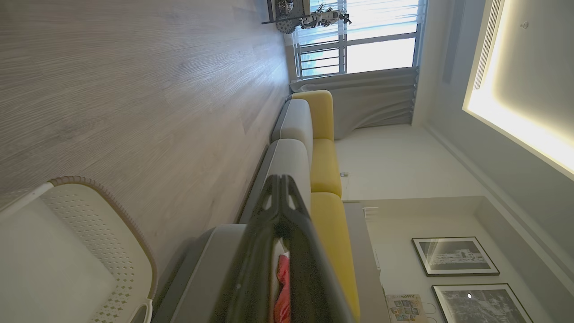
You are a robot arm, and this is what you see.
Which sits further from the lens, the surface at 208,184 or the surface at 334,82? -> My answer is the surface at 334,82.
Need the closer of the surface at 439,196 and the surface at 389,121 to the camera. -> The closer one is the surface at 439,196.
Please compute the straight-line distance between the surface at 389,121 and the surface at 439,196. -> Roughly 6.0 ft.
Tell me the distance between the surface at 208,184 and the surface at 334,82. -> Roughly 10.7 ft in a straight line.
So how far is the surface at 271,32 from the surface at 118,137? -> They're about 8.0 ft apart.
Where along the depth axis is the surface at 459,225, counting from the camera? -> Roughly 7.8 ft from the viewpoint.
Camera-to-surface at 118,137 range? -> Roughly 1.8 ft.
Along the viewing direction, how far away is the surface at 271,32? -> I'd estimate 8.3 ft.
